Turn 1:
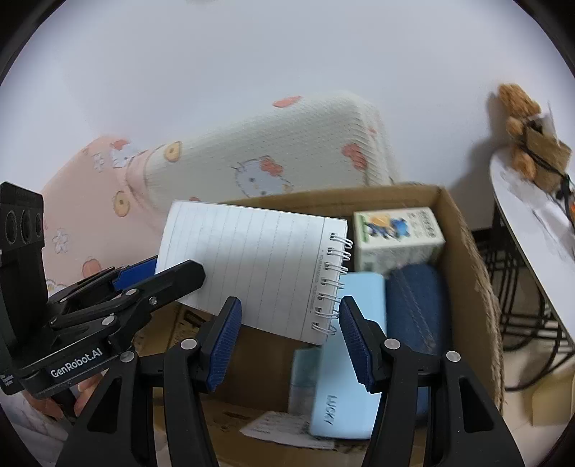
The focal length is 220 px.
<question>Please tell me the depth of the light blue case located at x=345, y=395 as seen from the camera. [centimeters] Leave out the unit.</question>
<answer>15</answer>
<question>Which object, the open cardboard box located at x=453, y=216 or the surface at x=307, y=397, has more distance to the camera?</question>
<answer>surface at x=307, y=397</answer>
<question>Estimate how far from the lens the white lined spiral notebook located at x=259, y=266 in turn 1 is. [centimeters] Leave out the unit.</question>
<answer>15</answer>
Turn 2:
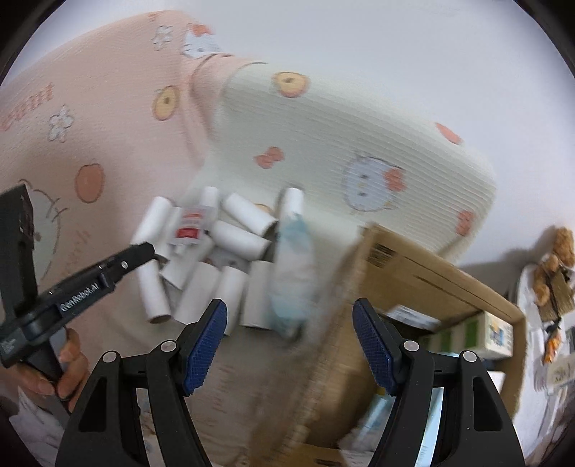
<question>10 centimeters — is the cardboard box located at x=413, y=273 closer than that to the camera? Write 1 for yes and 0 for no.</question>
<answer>0</answer>
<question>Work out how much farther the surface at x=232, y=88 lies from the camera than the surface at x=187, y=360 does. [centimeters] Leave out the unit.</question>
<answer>24</answer>
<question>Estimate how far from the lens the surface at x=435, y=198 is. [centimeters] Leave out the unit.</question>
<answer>32</answer>
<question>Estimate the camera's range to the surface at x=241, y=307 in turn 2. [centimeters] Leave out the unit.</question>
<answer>32</answer>
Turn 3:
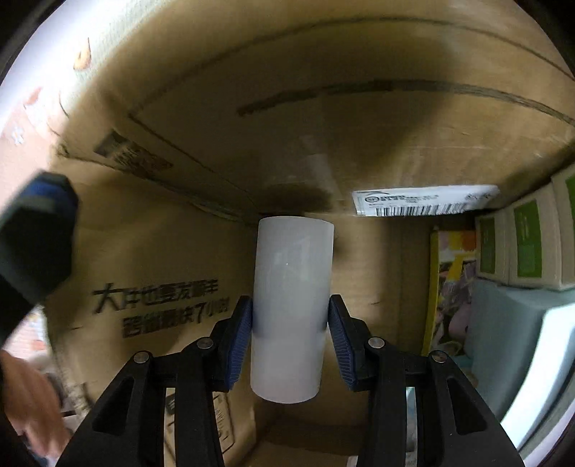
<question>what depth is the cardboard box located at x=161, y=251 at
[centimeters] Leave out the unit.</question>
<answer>10</answer>
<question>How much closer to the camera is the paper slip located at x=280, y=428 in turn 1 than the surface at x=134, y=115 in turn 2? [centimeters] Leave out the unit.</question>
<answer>13</answer>
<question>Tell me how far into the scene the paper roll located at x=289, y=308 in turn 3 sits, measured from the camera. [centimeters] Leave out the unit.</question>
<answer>10</answer>
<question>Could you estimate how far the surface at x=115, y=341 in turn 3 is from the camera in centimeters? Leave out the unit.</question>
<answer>7</answer>
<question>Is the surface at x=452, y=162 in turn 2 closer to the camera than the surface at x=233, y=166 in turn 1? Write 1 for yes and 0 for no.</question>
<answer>1</answer>
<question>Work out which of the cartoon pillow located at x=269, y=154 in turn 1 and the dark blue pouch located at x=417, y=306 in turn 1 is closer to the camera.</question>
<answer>dark blue pouch</answer>
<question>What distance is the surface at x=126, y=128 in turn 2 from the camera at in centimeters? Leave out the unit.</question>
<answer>29</answer>
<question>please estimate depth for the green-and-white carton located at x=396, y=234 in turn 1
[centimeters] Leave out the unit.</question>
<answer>20</answer>
